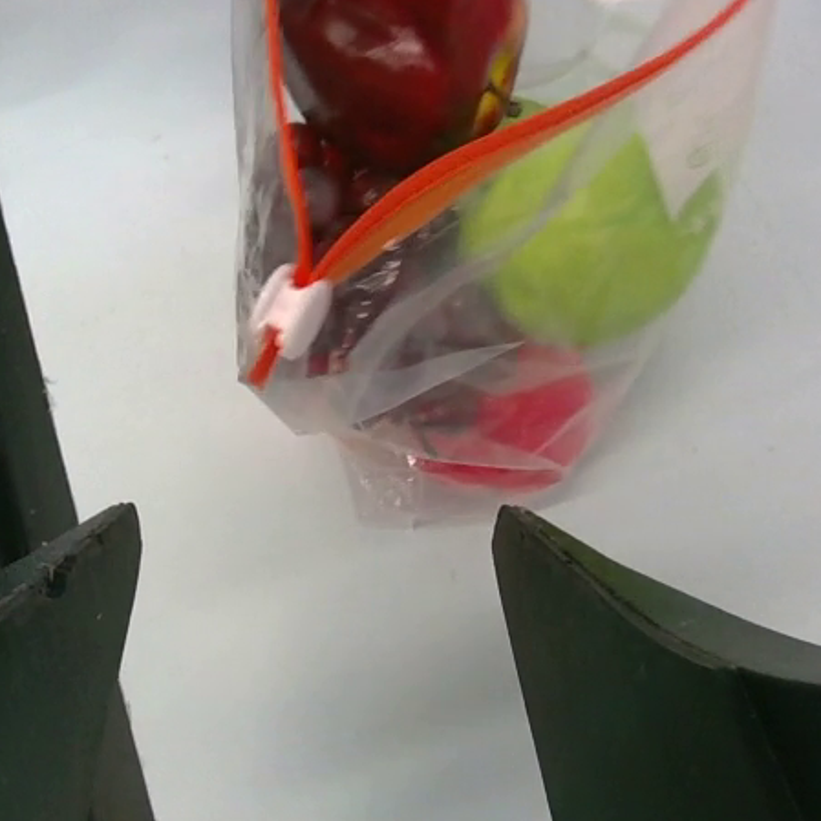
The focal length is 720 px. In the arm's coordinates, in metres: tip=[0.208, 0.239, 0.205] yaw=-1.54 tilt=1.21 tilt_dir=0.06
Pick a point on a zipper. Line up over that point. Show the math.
Zipper: at (458, 163)
Spot straight below the gripper: (348, 592)
Offset right in the picture ≈ 0.033 m
Offset up in the picture ≈ 0.066 m
Picture right, in the arm's axes = (cos(yaw), sin(yaw)) = (cos(-1.54), sin(-1.54)) = (0.031, -1.000)
Picture up, in the arm's axes = (-sin(yaw), cos(yaw)) = (1.000, 0.031)
Move = offset right × picture right + offset up × picture up = 0.033 × (0.031, -1.000) + 0.066 × (1.000, 0.031) = (0.067, -0.031) m
New position = tip + move = (0.208, 0.239) + (0.067, -0.031) = (0.275, 0.208) m
Distance to move = √(0.067² + (-0.031)²) = 0.074 m
Lined up before the move (within 0.02 m)? 0.074 ≥ 0.02, so no
